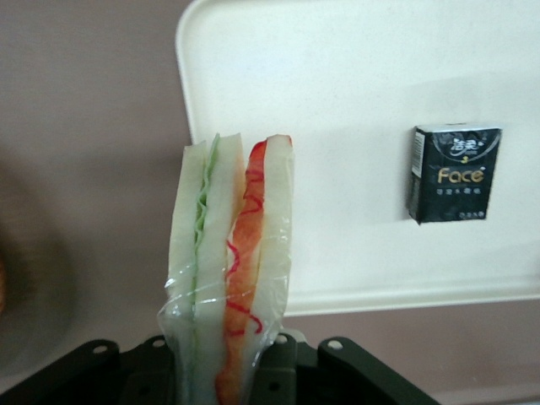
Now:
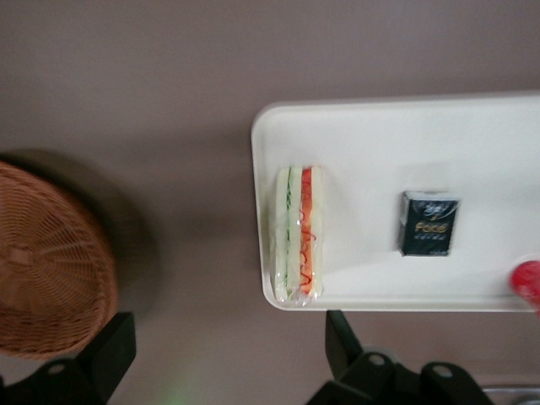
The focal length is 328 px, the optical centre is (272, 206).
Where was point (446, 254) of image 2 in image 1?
[484, 215]
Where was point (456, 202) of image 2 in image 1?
[499, 132]
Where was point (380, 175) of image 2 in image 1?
[378, 102]
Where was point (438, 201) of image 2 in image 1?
[471, 131]
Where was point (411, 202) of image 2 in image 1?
[429, 137]
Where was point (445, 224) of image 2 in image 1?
[483, 168]
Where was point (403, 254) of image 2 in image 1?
[418, 222]
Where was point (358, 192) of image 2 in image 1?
[346, 132]
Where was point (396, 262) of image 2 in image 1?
[407, 236]
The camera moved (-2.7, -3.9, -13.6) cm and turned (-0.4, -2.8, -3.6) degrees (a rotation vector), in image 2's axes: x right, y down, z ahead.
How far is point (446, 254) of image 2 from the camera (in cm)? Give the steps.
Same point in image 1: (484, 215)
Lens distortion: small
Corrected for the turn = (484, 215) rotated by (0.4, 2.8, 3.6) degrees = (506, 227)
Shift in x = 506 - 446 = 60 px
Pixels from centre = 506 - 272 = 234 px
Depth = (focal length * move right - pixels from centre * move ahead) / shift = (328 * (-2.7) - 234 * (-13.6)) / 60 = (-885.6 - (-3182.4)) / 60 = 2296.8 / 60 = 38.3 cm
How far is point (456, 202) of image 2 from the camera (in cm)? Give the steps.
Same point in image 1: (499, 132)
Lens distortion: small
Corrected for the turn = (499, 132) rotated by (0.4, 2.8, 3.6) degrees = (528, 142)
Shift in x = 528 - 456 = 72 px
Pixels from centre = 528 - 272 = 256 px
Depth = (focal length * move right - pixels from centre * move ahead) / shift = (328 * (-2.7) - 256 * (-13.6)) / 72 = (-885.6 - (-3481.6)) / 72 = 2596 / 72 = 36.1 cm
